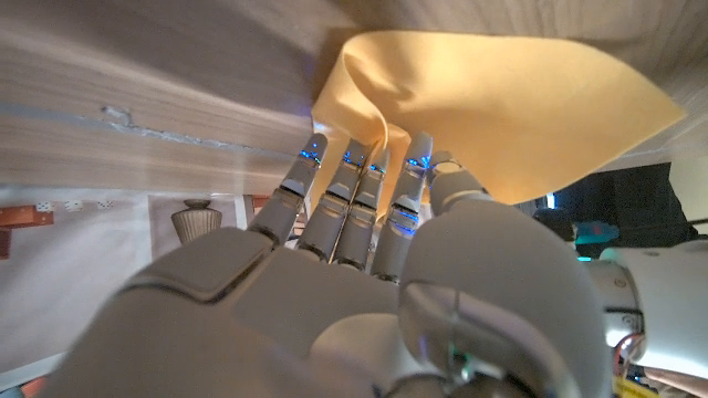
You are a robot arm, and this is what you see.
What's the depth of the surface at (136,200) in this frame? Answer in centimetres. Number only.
36.2
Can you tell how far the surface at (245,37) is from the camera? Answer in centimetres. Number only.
10.7
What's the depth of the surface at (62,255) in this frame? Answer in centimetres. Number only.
30.7
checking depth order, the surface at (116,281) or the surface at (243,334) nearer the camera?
surface at (243,334)
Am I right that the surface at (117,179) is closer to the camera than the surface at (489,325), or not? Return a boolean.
False
